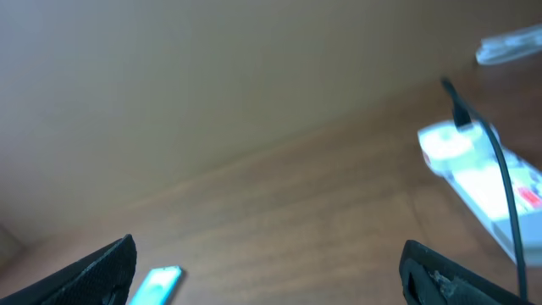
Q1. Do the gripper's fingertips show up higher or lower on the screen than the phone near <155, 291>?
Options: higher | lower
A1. higher

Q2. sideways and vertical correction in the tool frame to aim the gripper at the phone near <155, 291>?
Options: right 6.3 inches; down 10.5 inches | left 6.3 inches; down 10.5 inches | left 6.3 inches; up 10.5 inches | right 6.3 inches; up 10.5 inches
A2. left 6.3 inches; down 10.5 inches

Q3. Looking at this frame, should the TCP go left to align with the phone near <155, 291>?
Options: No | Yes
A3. Yes

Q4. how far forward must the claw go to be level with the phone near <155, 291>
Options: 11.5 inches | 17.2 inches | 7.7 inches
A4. 7.7 inches

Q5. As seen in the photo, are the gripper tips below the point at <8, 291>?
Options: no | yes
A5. no

